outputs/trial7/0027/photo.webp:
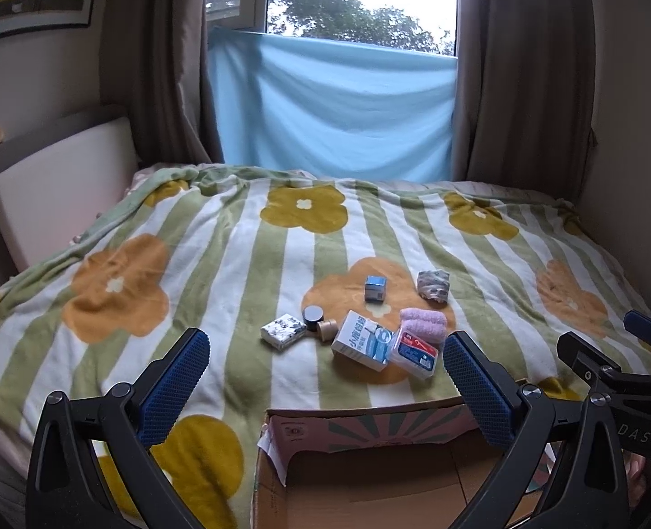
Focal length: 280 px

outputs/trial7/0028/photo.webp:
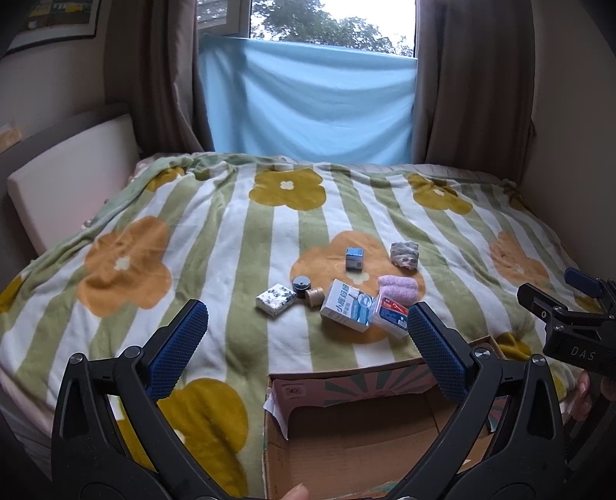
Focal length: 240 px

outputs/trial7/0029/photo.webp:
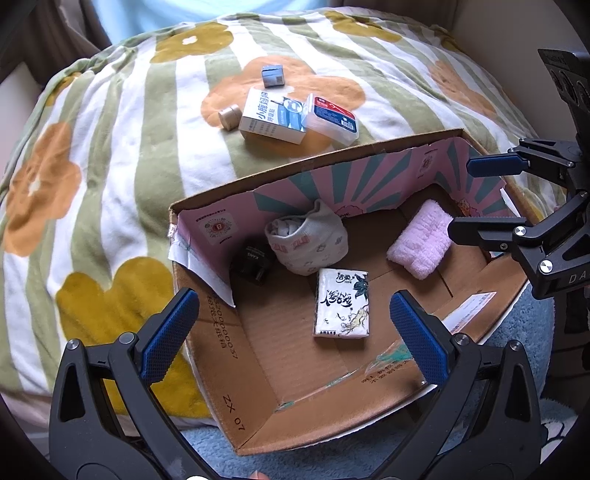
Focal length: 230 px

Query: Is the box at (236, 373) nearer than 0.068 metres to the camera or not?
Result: nope
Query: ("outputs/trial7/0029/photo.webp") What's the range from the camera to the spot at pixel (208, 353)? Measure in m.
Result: about 0.113 metres
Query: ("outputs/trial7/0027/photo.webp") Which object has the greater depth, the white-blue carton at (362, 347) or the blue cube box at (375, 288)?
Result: the blue cube box
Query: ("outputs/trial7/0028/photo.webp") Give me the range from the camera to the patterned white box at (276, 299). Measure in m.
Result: about 0.405 metres
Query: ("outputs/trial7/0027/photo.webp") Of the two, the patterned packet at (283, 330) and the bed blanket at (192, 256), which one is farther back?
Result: the bed blanket
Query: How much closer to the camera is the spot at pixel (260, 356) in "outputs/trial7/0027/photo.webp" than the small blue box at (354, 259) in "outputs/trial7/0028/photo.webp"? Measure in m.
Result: 0.089 metres
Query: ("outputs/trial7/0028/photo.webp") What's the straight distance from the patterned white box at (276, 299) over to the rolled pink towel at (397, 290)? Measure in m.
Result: about 0.219 metres
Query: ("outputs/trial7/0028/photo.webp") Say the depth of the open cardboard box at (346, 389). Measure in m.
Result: about 0.251 metres
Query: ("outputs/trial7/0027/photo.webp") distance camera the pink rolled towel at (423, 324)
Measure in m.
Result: about 0.424 metres
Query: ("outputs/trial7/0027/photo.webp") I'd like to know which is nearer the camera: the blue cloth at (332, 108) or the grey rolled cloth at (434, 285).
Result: the grey rolled cloth
